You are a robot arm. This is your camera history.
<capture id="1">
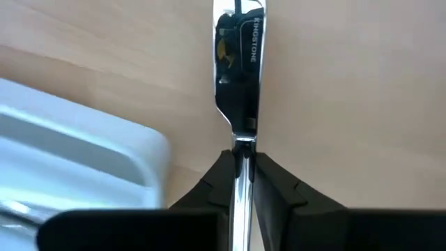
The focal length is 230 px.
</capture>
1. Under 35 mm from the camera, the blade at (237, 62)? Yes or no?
No
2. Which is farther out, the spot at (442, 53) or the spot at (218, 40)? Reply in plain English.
Comparing how far the spot at (442, 53) and the spot at (218, 40) are from the camera, the farther is the spot at (442, 53).
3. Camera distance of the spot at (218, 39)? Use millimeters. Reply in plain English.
From the lens, the spot at (218, 39) is about 82 mm away.
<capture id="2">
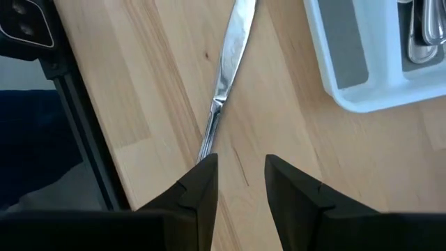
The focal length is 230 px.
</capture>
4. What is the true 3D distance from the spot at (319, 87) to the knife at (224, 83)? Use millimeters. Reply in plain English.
distance from the spot at (319, 87) to the knife at (224, 83) is roughly 84 mm
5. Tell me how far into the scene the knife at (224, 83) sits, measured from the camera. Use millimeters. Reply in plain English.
The knife at (224, 83) sits 204 mm from the camera.
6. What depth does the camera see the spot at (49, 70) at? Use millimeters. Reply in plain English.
In this image, the depth of the spot at (49, 70) is roughly 214 mm.
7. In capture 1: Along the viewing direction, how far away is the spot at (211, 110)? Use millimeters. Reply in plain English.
From where the picture was taken, the spot at (211, 110) is about 132 mm away.
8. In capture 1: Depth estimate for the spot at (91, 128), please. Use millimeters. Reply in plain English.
The distance from the camera to the spot at (91, 128) is 141 mm.
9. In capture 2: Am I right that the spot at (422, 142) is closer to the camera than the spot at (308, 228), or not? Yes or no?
No
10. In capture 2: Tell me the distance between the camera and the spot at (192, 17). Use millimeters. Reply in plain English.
The distance between the lens and the spot at (192, 17) is 205 mm.
